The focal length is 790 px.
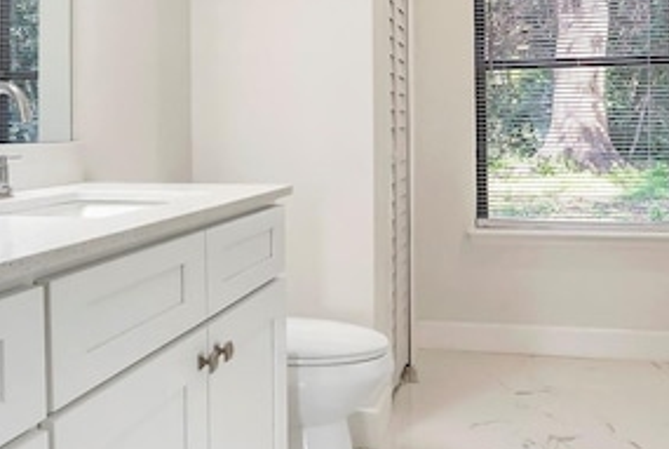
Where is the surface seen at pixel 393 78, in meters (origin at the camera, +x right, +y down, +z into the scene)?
(0.21, -0.54, 2.88)

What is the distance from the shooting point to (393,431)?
2.77 m

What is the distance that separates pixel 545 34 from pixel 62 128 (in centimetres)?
237

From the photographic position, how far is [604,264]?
364 cm

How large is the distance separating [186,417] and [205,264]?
25 cm

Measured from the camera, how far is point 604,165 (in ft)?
11.8

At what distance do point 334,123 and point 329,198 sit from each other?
241 millimetres

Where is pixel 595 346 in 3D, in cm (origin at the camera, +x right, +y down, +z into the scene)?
(113, 52, 367)

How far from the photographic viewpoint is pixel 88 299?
3.36 feet

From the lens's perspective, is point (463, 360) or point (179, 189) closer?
point (179, 189)

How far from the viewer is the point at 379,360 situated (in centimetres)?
215

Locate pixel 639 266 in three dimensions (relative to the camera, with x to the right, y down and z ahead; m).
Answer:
(1.32, 0.17, 3.61)

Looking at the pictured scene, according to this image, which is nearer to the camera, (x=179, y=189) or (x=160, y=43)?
(x=179, y=189)

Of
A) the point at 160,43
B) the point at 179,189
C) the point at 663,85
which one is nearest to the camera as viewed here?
the point at 179,189

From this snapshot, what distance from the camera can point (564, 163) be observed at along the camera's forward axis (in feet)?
11.9

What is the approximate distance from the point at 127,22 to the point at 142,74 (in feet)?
0.55

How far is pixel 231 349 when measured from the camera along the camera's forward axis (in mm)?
1487

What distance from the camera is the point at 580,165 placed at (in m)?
3.62

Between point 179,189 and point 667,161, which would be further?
point 667,161

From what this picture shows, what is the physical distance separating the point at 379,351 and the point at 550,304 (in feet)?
5.75

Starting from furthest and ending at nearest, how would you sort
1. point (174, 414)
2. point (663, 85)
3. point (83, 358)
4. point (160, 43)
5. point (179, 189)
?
point (663, 85) → point (160, 43) → point (179, 189) → point (174, 414) → point (83, 358)

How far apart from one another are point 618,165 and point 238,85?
74.0 inches

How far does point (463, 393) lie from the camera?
316cm
